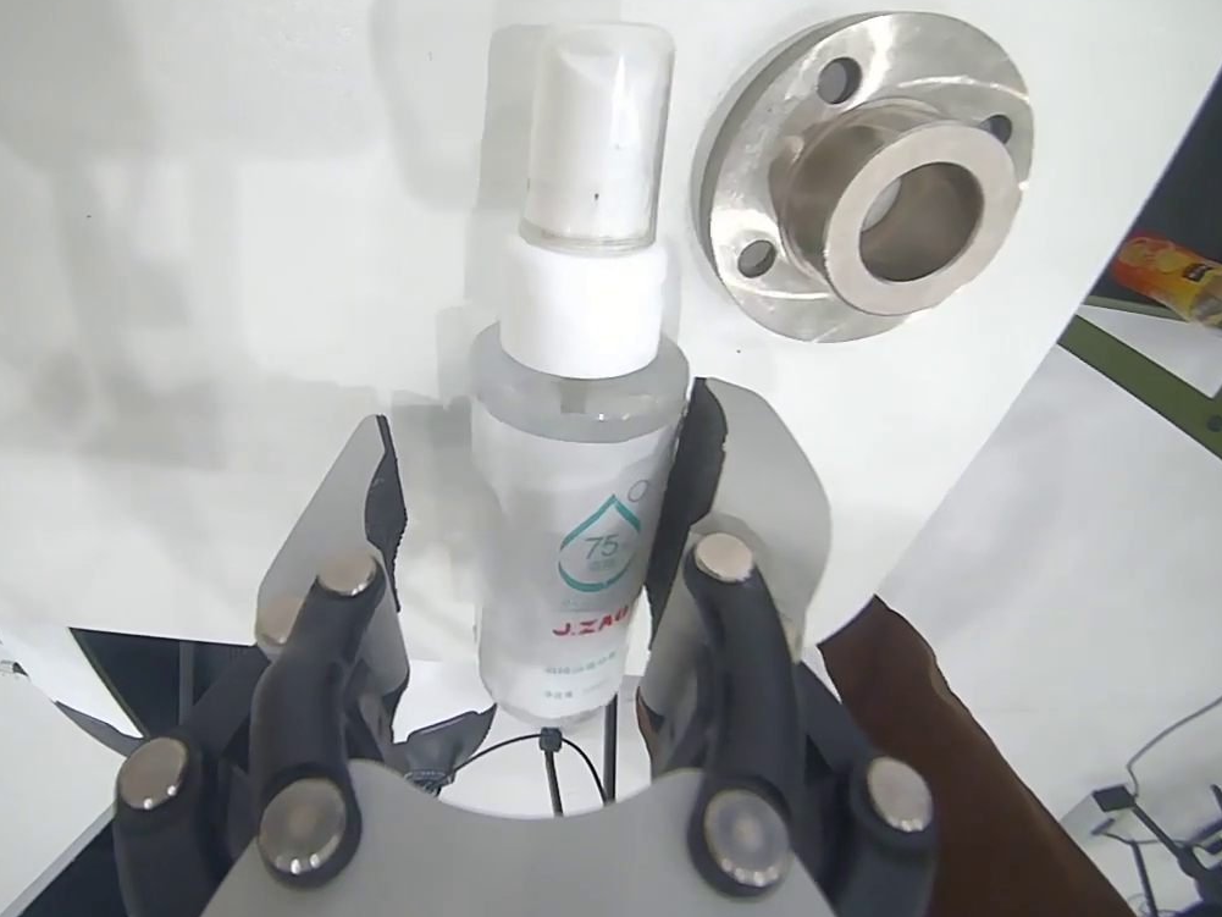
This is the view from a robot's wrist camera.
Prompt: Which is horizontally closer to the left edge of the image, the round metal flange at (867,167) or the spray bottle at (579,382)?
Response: The spray bottle

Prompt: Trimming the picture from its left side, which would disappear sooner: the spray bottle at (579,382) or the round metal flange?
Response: The spray bottle

